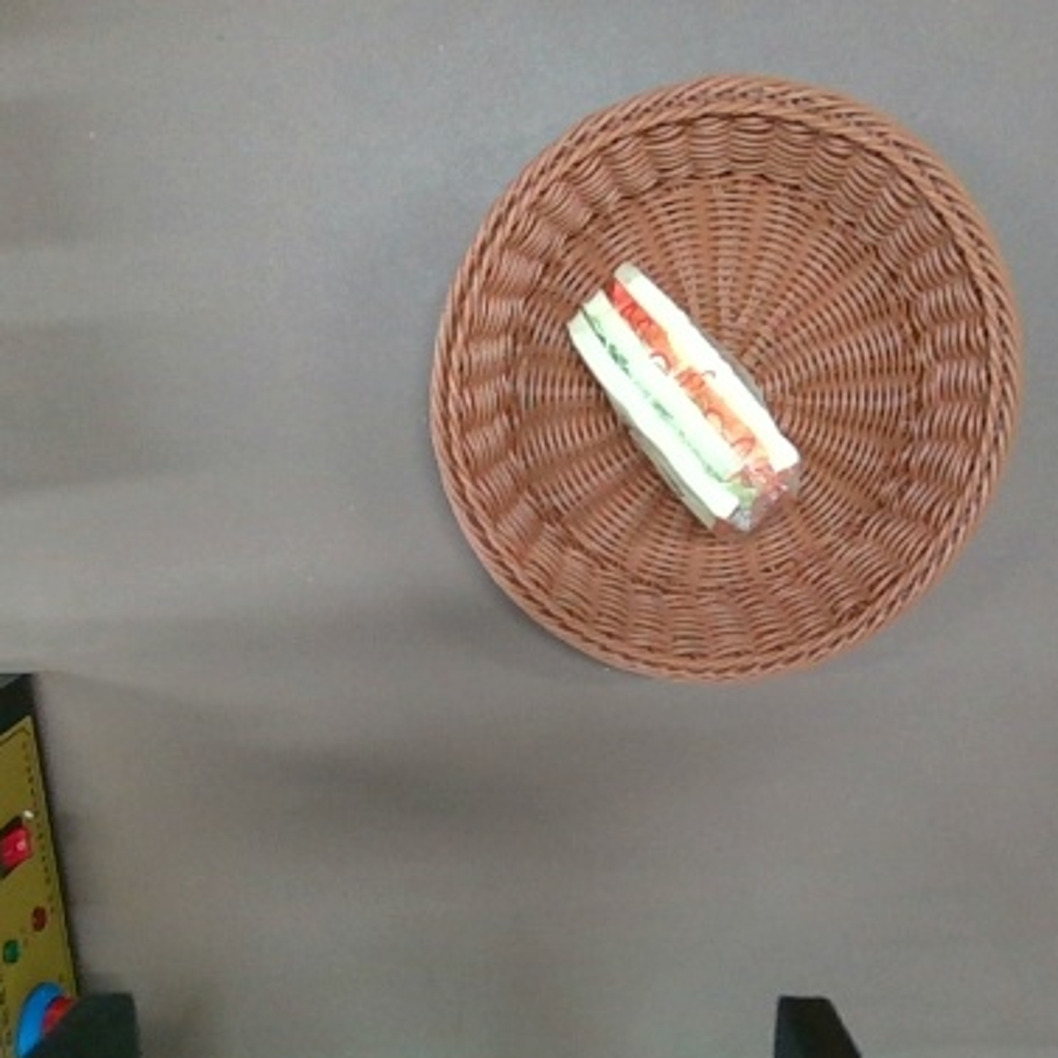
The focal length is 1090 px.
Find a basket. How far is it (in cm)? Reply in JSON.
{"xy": [874, 498], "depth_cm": 59.6}
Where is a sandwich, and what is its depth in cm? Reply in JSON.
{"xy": [686, 397], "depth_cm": 50.9}
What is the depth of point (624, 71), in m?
0.550
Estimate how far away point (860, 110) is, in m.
0.508
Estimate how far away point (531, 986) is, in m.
0.703
